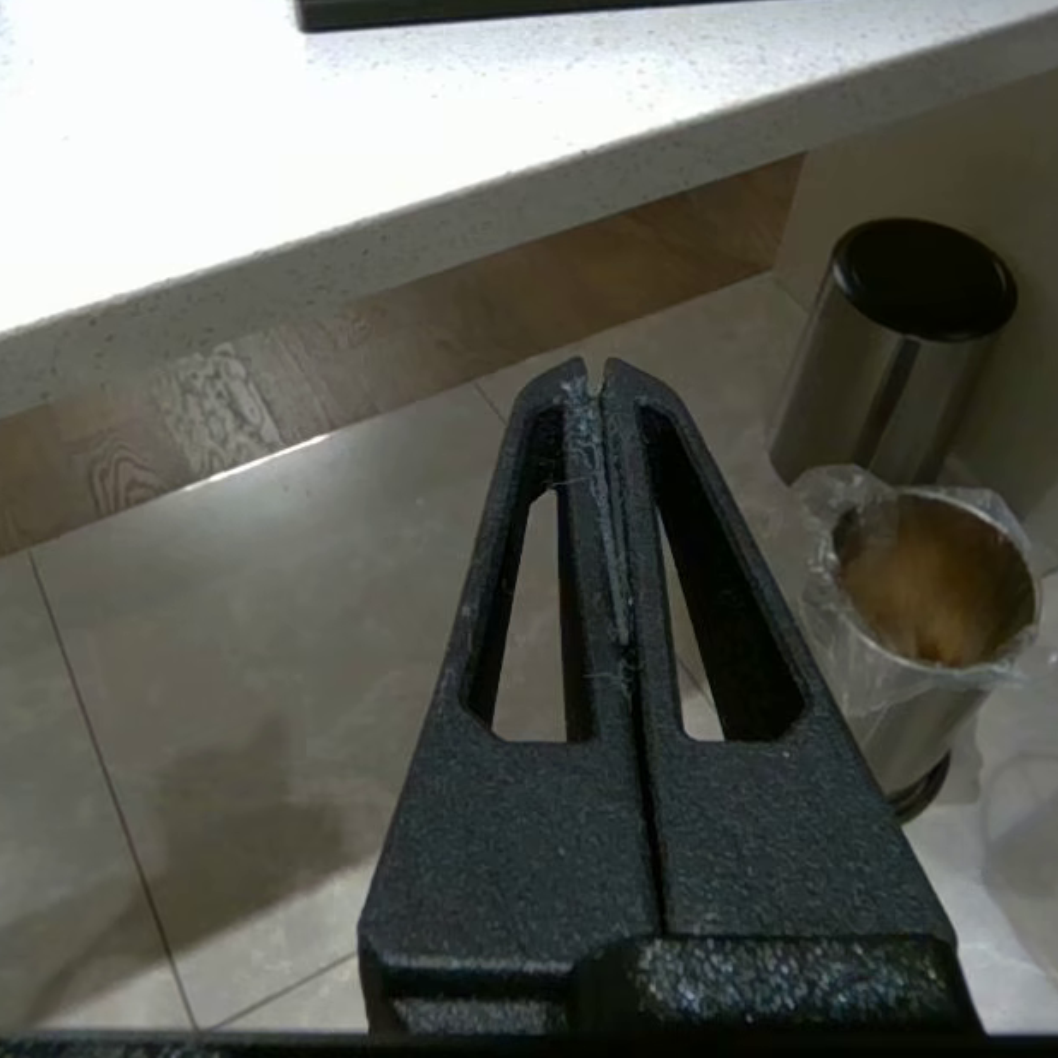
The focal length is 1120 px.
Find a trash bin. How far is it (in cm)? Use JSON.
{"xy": [913, 310], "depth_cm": 115.7}
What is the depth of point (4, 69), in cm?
43.4
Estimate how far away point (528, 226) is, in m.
0.436
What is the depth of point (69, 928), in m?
1.012
